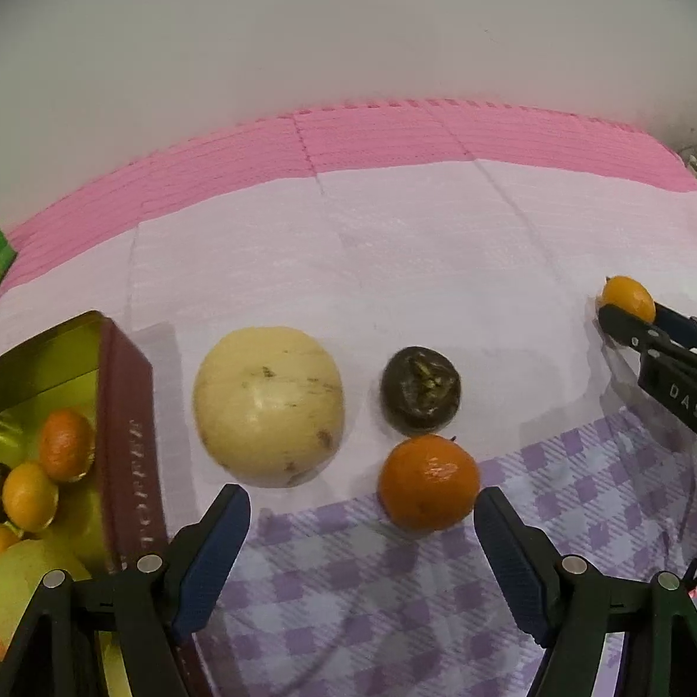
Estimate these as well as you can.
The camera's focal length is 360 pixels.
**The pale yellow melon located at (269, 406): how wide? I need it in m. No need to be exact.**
Around 0.06 m.

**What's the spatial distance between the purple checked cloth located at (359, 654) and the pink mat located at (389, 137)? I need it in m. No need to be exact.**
Around 0.38 m.

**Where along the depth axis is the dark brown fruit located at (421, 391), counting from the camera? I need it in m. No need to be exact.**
Around 0.15 m.

